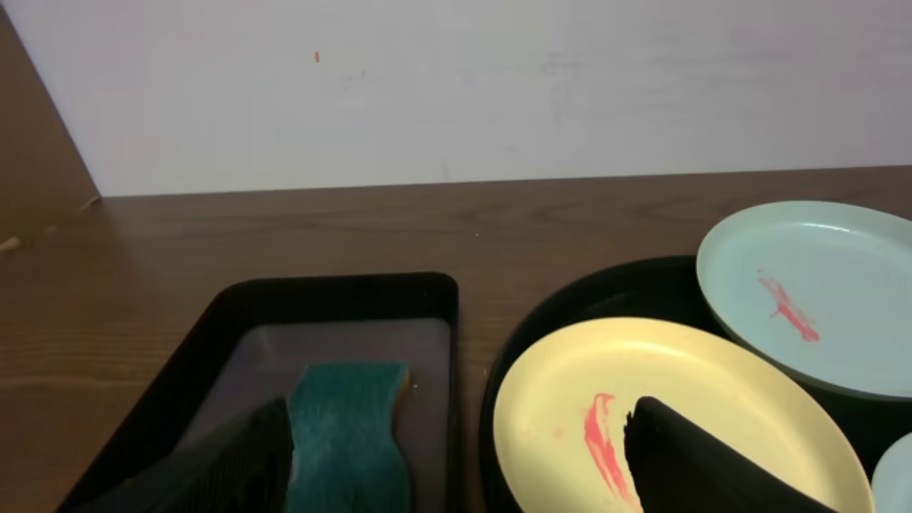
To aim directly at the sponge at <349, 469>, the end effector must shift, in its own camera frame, down.
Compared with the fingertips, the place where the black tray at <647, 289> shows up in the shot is higher.
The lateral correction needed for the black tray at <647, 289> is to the right.
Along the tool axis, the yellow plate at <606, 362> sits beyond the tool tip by 182 mm.
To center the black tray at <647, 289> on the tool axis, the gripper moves 158 mm right and 122 mm down.
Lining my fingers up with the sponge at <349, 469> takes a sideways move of 55 mm left.
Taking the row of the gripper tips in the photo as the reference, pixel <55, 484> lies below it.
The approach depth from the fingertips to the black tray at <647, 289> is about 265 mm.
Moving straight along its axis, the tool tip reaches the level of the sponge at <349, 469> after 92 mm.
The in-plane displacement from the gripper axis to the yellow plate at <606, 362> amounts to 101 mm right and 131 mm down.
